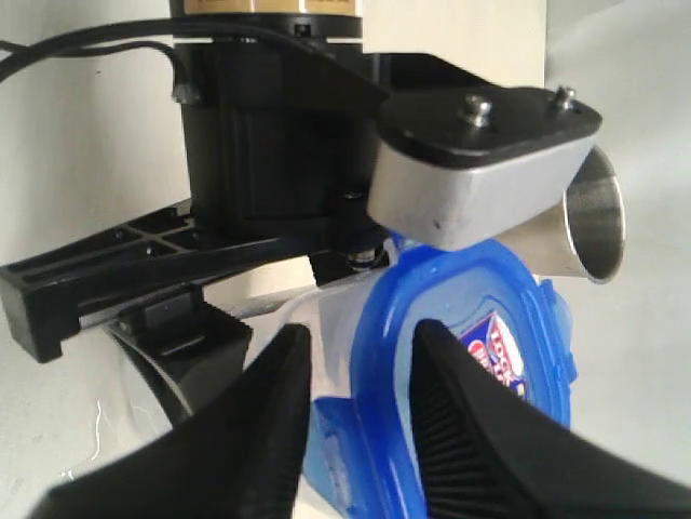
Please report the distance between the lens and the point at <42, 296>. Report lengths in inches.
4.4

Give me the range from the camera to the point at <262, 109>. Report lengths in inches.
5.1

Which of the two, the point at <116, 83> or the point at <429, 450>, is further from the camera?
point at <116, 83>

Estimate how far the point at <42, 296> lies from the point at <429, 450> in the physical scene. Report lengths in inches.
3.3

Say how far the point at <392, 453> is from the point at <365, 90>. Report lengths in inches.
3.1

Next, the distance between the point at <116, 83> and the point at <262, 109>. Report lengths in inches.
5.7

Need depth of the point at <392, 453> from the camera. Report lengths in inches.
4.5

